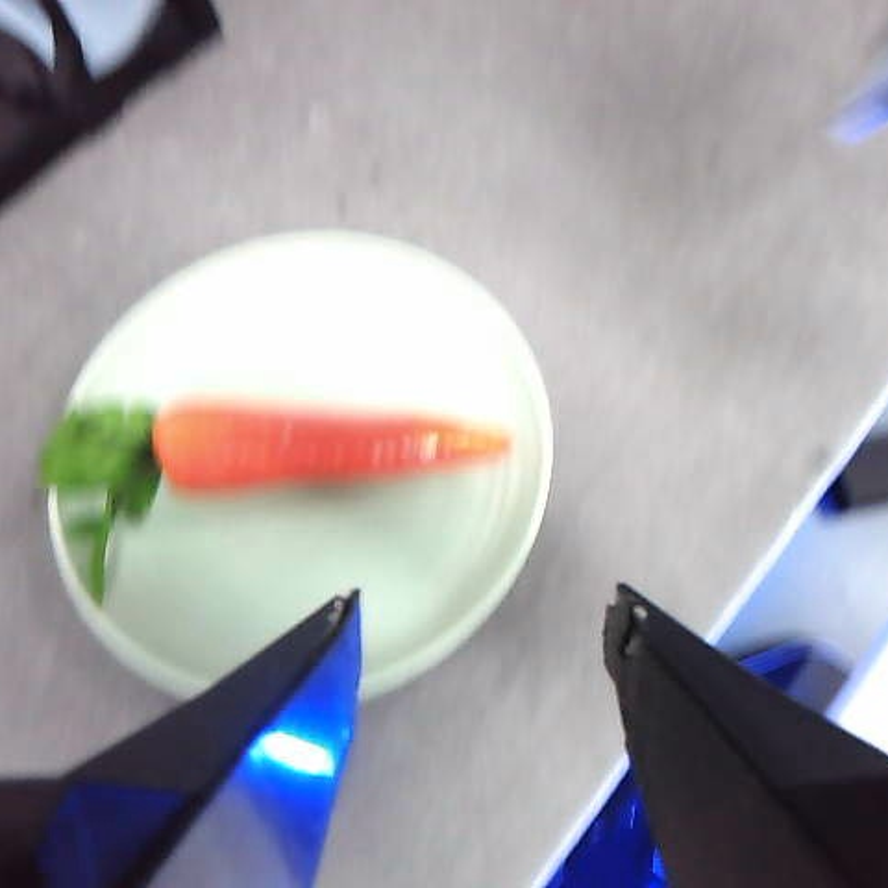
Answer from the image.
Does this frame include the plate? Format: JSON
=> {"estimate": true}
